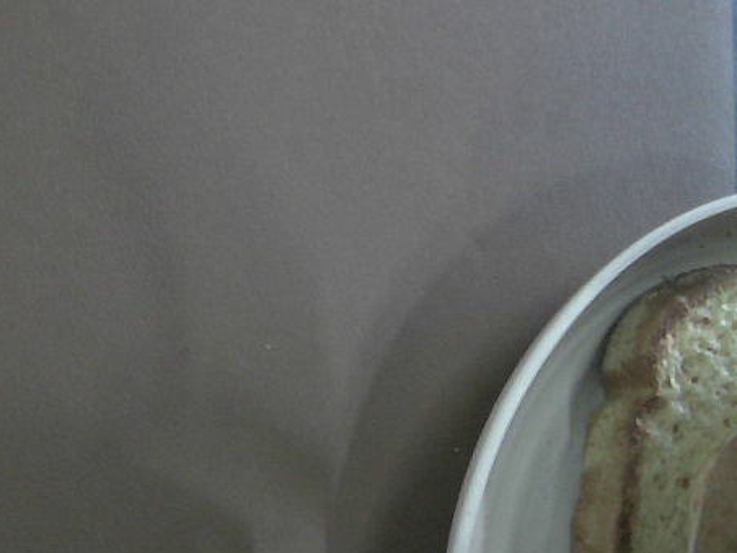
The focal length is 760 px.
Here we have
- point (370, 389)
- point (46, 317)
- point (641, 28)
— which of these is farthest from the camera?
point (641, 28)

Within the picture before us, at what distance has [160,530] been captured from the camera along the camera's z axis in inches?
6.38

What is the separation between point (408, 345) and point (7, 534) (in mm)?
93

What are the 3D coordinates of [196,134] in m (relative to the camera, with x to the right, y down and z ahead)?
(-0.037, -0.030, 0.163)

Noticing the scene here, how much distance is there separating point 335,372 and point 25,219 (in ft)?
0.238

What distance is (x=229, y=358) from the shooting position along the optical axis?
0.166m

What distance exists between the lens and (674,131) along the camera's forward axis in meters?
0.206

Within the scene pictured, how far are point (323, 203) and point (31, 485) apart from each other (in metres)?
0.084

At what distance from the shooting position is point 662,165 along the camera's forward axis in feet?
0.673

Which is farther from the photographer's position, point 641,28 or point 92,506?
point 641,28

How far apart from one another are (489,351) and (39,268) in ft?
0.341

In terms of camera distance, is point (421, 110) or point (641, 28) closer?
point (421, 110)

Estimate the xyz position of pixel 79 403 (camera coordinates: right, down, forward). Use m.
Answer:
(-0.059, 0.026, 0.156)

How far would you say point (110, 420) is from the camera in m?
0.158

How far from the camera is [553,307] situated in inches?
7.63

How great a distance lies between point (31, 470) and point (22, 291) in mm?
36

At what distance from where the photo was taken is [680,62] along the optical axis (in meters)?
0.207

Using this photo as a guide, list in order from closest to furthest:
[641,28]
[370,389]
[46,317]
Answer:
1. [46,317]
2. [370,389]
3. [641,28]

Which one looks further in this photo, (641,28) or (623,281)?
(641,28)

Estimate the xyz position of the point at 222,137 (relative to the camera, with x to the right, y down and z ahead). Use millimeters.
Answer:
(-32, -30, 165)

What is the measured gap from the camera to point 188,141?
6.41 inches

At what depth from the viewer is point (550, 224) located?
0.634ft

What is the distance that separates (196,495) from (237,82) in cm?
9.0
